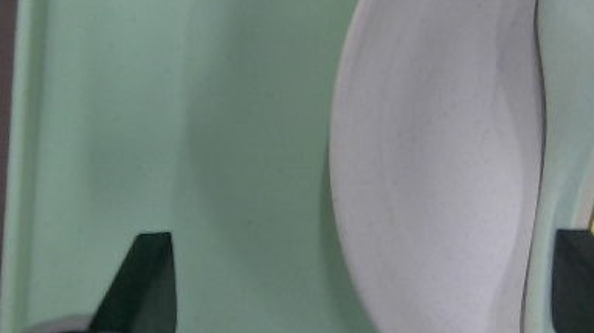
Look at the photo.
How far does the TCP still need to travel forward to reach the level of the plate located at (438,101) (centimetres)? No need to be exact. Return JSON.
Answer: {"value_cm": 7}
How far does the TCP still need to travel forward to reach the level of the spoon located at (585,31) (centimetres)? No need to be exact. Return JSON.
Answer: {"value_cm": 7}
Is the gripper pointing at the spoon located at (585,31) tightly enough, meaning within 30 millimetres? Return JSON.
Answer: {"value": false}
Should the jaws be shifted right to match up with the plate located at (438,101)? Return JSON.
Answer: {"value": true}
